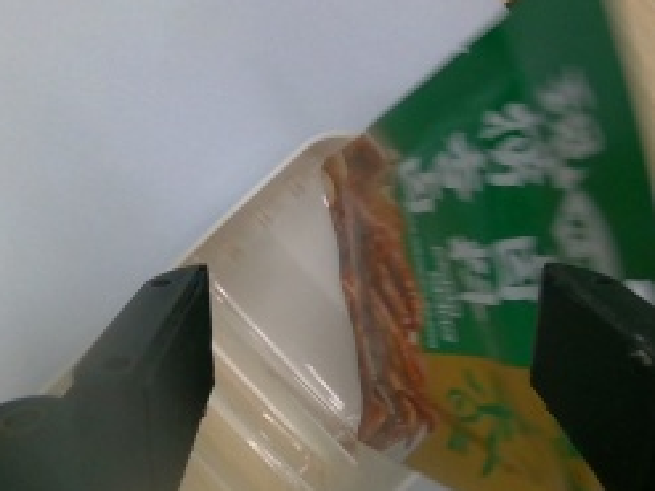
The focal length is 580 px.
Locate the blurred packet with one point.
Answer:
(505, 218)

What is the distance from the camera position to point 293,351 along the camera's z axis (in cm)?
33.2

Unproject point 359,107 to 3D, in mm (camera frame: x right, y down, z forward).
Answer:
(19, -80, 341)

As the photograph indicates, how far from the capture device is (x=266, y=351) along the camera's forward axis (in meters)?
0.331

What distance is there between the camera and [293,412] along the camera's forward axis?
0.331 meters

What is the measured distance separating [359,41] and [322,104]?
0.141 ft

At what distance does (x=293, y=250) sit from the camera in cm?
33.2

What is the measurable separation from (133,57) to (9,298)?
159 mm

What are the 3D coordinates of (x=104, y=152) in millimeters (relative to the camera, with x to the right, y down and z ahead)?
(-129, -54, 336)

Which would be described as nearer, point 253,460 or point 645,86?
point 253,460

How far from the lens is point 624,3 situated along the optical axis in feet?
1.210

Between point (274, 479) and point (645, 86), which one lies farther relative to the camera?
point (645, 86)

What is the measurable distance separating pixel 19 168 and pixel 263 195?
5.65 inches

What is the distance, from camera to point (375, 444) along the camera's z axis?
308 millimetres

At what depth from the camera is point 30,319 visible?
33.4 cm

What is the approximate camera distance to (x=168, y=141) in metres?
0.337

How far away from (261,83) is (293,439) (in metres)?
0.208

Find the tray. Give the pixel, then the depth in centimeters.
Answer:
[269, 218], 33.1 centimeters
